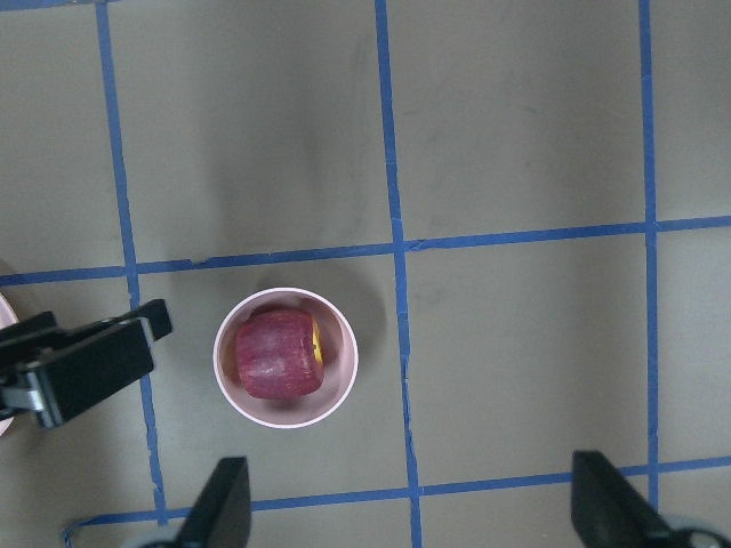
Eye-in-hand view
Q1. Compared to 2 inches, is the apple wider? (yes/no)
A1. Yes.

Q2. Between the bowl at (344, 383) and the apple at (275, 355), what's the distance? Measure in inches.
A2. 2.9

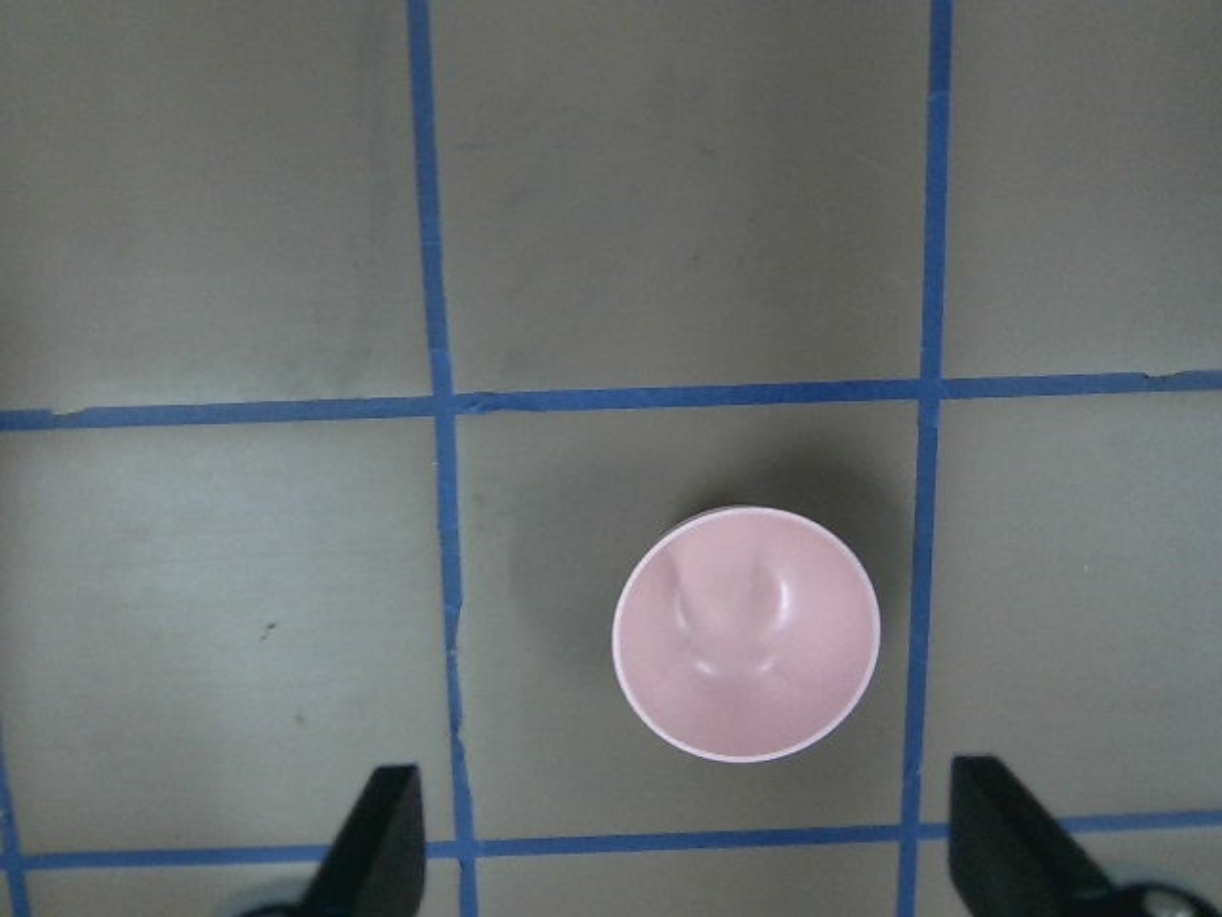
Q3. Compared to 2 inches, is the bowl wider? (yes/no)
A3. Yes.

